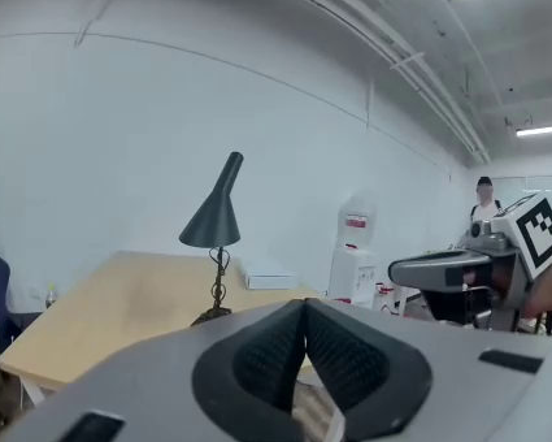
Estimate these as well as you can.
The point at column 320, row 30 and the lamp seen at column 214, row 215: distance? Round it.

I get 7 feet.

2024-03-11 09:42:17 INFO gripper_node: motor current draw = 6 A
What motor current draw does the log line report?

The log line reports a motor current draw of 6 A.

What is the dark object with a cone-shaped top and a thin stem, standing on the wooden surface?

a desk lamp

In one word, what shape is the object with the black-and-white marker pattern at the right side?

Cube

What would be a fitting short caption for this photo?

Robot gripper's view of a workspace

